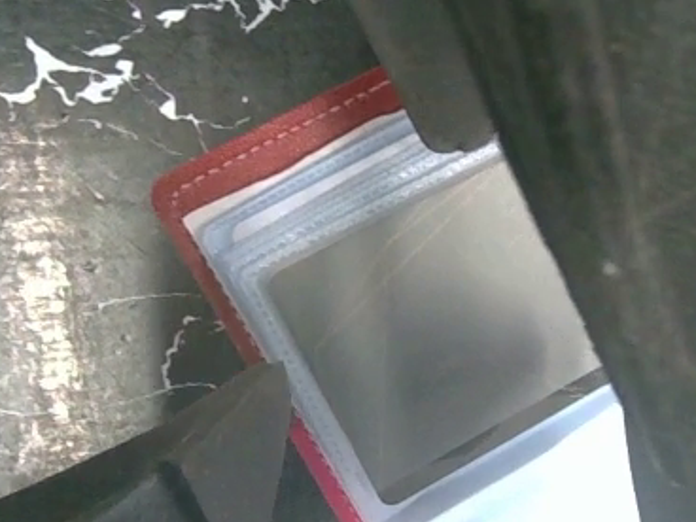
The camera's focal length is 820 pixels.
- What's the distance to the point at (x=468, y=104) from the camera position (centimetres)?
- Around 14.5 cm
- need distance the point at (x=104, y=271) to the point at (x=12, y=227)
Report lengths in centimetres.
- Around 1.9 cm
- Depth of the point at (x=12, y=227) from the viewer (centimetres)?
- Around 16.8 cm
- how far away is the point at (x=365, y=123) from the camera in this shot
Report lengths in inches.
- Around 6.7 in
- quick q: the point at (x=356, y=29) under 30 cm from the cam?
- Yes
